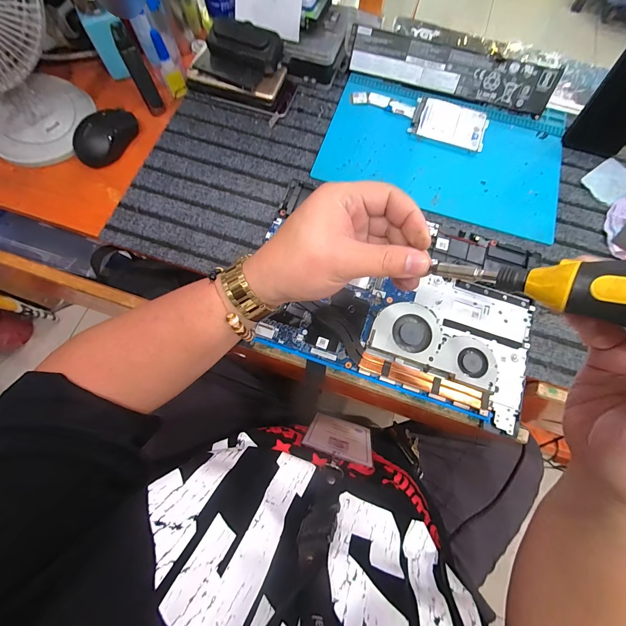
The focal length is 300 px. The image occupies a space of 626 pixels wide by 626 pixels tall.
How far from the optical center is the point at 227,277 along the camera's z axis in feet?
0.81

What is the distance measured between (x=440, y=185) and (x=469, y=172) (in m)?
0.05

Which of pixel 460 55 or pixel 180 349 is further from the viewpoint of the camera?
pixel 460 55

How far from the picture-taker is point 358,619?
22.3 centimetres

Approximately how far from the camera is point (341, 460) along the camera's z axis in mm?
382

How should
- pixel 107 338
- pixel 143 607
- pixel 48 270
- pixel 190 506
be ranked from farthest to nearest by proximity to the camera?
1. pixel 48 270
2. pixel 107 338
3. pixel 190 506
4. pixel 143 607

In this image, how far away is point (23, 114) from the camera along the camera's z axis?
43.5 cm

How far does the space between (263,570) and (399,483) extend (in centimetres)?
21.0

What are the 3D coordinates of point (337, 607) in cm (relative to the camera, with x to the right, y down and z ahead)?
(1.9, 22.6, 23.3)

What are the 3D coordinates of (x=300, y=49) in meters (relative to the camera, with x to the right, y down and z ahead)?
(-0.018, -0.393, 0.452)

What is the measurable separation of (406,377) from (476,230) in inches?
9.21

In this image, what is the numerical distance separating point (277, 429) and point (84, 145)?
475 mm

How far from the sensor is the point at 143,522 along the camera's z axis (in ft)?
0.72

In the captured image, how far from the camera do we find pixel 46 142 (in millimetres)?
436

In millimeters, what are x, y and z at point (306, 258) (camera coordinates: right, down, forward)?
(-5, -39, 219)

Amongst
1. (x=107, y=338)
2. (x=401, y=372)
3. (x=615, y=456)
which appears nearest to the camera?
(x=615, y=456)

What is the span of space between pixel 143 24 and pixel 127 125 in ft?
0.43

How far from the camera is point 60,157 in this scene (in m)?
0.44

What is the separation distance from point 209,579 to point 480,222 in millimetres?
486

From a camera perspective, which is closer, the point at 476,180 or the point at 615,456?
the point at 615,456

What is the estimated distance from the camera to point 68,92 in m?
0.46

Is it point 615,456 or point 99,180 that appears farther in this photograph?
point 99,180

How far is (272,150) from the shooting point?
455 millimetres
